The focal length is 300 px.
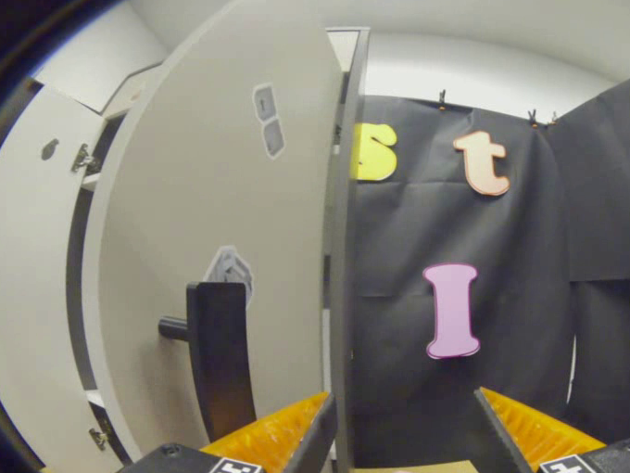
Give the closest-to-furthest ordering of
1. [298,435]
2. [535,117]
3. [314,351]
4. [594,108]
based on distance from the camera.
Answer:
[298,435] → [314,351] → [594,108] → [535,117]

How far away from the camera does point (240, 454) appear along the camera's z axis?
78 mm

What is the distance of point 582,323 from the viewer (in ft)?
2.08

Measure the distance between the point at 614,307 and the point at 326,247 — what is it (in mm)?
890

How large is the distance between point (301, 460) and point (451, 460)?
1.05 meters

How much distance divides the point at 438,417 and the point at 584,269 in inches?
29.52

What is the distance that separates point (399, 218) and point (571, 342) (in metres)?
0.78

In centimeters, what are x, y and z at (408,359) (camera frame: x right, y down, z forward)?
(26.3, 41.1, 77.2)

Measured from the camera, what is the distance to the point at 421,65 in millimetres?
1078

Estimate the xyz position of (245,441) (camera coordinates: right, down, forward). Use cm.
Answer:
(-3.5, 8.7, 8.9)

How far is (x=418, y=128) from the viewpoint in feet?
3.20

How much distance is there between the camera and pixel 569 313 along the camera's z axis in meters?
0.69

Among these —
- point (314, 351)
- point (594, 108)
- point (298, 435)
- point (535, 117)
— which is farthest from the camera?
point (535, 117)

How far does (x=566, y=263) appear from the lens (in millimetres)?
729

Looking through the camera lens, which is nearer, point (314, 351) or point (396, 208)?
point (314, 351)

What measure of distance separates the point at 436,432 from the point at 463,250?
68.9 cm

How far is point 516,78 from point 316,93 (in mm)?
1321

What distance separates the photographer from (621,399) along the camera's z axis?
371mm

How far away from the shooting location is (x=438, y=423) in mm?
702

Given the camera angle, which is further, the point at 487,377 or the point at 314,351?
the point at 487,377

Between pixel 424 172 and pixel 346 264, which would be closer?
pixel 346 264

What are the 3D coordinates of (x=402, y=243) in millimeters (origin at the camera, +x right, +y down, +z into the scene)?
(262, 21, 866)

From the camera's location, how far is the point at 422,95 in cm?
102.2
